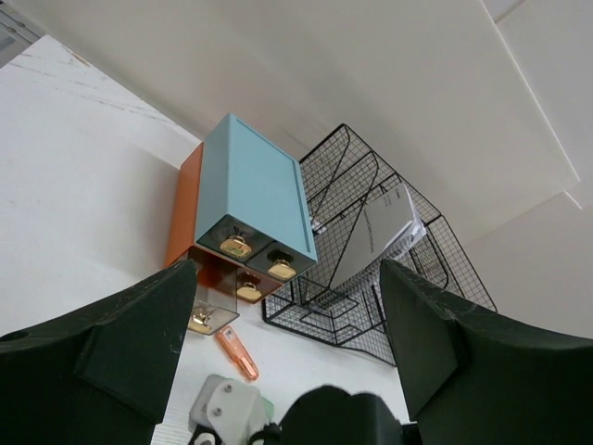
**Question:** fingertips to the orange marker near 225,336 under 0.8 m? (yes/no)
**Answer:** Yes

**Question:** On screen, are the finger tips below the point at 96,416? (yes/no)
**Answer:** No

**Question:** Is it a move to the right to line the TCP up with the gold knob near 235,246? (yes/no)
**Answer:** No

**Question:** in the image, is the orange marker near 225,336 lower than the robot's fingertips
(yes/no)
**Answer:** Yes

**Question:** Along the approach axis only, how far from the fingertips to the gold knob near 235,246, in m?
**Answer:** 0.189 m

